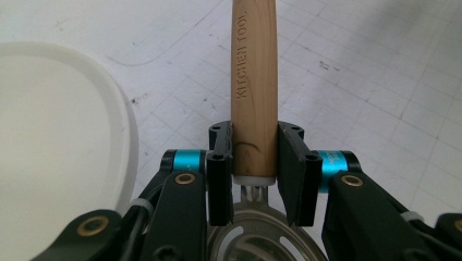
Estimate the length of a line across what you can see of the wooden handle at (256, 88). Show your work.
Physical size ≈ 1.8 cm
Endpoints: (231, 88), (276, 88)
Apparent size = 276 − 231 = 45 px
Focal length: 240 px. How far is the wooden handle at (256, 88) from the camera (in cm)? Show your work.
Distance from the camera = focal length × physical size ÷ apparent size = 240 × 1.8 ÷ 45 = 9.6 cm
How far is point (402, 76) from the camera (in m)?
0.177
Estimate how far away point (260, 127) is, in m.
0.094
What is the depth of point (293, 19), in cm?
20.7
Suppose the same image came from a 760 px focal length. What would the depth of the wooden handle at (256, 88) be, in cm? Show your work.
Distance from the camera = focal length × physical size ÷ apparent size = 760 × 1.8 ÷ 45 = 30.4 cm
